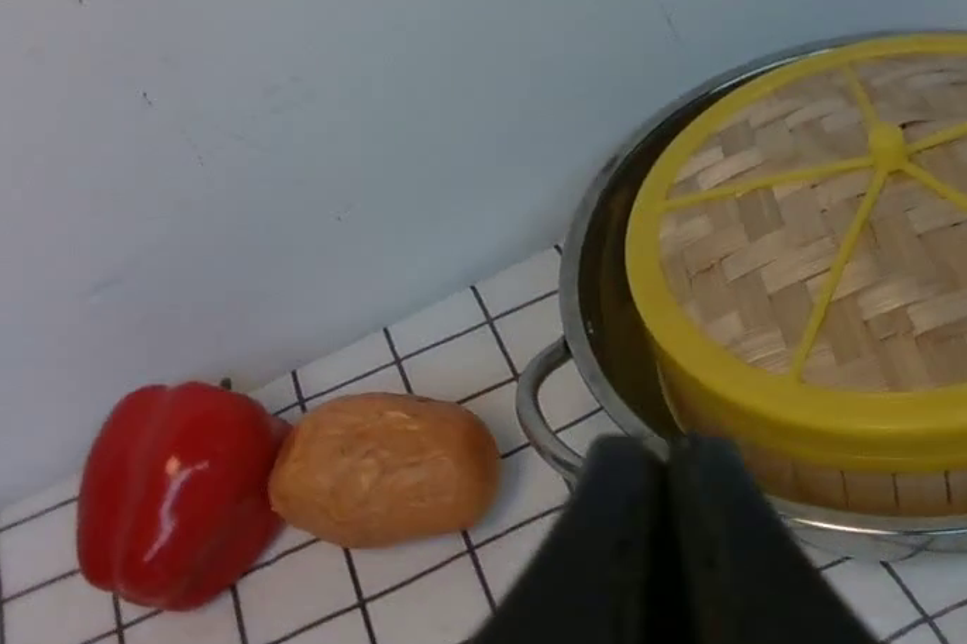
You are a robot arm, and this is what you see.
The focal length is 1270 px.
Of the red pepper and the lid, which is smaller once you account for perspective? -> the red pepper
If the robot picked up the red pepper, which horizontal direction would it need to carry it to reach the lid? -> right
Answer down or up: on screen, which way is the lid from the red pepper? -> up
